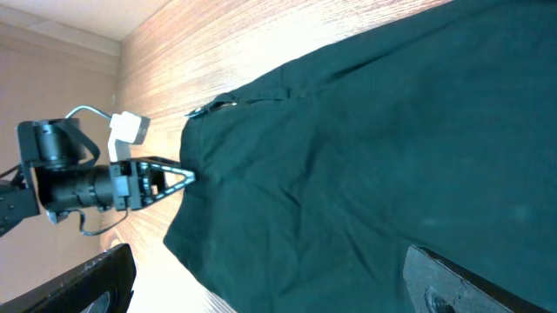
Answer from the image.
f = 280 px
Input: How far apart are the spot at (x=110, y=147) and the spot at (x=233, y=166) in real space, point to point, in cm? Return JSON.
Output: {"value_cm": 17.0}
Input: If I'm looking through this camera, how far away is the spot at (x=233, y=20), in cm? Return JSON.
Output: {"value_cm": 40.4}
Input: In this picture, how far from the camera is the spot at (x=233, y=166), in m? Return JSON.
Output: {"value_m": 0.355}
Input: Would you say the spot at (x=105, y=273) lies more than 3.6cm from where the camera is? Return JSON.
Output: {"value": true}
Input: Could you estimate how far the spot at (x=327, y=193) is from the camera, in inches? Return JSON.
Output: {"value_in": 10.3}
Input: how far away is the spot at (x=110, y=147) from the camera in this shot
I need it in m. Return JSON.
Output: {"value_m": 0.372}
